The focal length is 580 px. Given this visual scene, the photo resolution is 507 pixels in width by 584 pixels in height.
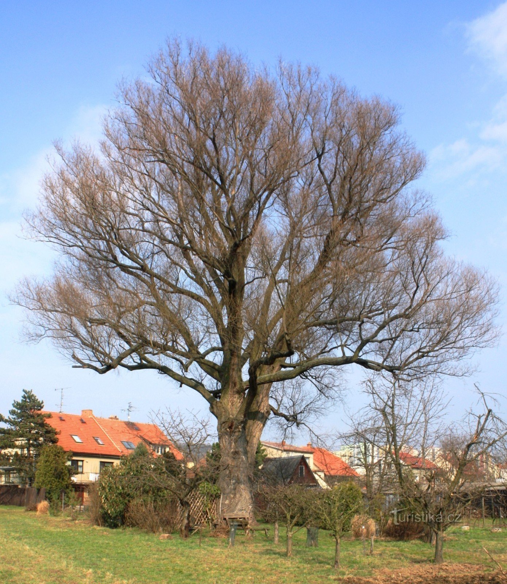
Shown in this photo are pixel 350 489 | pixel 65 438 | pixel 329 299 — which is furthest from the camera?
pixel 65 438

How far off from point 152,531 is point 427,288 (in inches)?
372

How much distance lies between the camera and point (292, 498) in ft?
39.0

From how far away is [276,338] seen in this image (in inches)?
613

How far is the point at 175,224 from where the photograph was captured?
50.8 ft

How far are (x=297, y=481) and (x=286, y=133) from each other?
796 inches

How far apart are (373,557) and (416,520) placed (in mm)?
4174

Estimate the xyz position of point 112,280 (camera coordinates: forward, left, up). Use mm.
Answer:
(16766, 4101, 324)

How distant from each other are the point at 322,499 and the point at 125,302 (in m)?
7.81

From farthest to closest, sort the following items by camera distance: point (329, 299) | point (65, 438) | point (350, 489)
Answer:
point (65, 438)
point (329, 299)
point (350, 489)

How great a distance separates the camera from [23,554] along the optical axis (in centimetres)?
1021

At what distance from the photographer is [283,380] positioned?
1700cm

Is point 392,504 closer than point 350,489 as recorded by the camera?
No

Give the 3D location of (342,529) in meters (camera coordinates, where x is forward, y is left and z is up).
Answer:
(10.47, -1.62, -4.31)

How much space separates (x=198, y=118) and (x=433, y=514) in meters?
10.8

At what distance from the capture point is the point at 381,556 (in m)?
11.6

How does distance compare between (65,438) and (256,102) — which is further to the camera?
(65,438)

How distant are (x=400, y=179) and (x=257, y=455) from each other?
19143 millimetres

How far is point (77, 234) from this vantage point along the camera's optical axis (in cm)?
1608

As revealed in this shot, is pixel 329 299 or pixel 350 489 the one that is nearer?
pixel 350 489

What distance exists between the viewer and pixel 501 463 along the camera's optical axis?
39.5 feet

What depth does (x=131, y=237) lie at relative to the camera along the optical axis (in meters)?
16.2

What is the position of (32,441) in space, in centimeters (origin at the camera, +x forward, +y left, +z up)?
(2948, 1132, -763)
